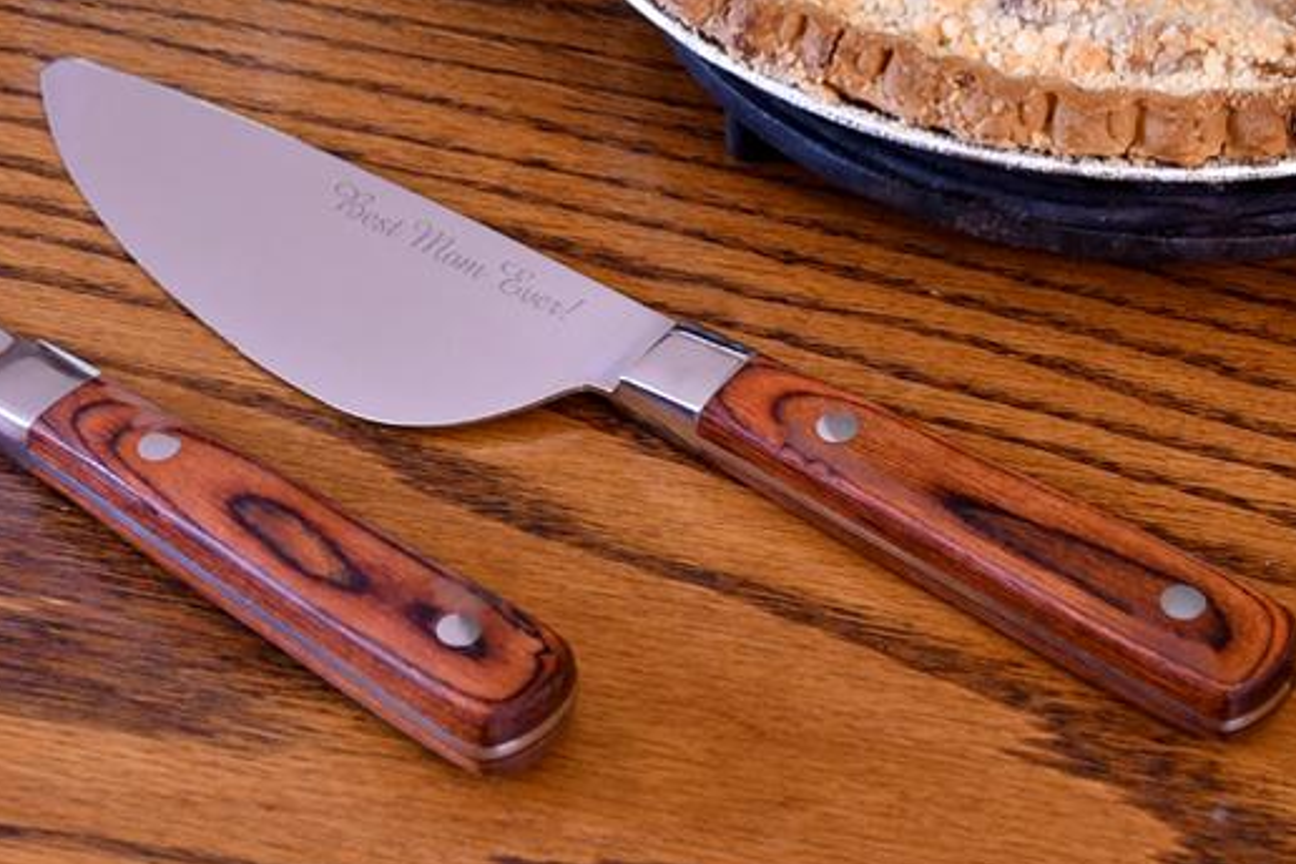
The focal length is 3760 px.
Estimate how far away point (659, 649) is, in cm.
64.6
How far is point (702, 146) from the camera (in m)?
0.737
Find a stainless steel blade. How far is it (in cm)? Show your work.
Pixel: (335, 262)
Opposite edges: (43, 101), (611, 388)
Span in pixels = √((611 - 43)² + (388 - 101)²) = 636 px
True span ≈ 11.8 cm
Distance = focal length · true span / span in pixels = 3760 · 11.8 / 636 = 69.8 cm
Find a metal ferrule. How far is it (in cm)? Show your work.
Pixel: (679, 378)
Opposite edges: (621, 408), (737, 345)
Span in pixels = √((737 - 621)² + (408 - 345)²) = 132 px
True span ≈ 2.3 cm
Distance = focal length · true span / span in pixels = 3760 · 2.3 / 132 = 65.5 cm
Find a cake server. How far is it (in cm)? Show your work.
Pixel: (707, 393)
Opposite edges: (54, 131), (1289, 674)
Span in pixels = √((1289 - 54)² + (674 - 131)²) = 1349 px
True span ≈ 24.3 cm
Distance = focal length · true span / span in pixels = 3760 · 24.3 / 1349 = 67.7 cm
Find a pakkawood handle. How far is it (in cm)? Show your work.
Pixel: (1013, 551)
Opposite edges: (712, 400), (1284, 691)
Span in pixels = √((1284 - 712)² + (691 - 400)²) = 642 px
True span ≈ 10.8 cm
Distance = focal length · true span / span in pixels = 3760 · 10.8 / 642 = 63.3 cm
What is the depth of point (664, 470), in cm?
67.3
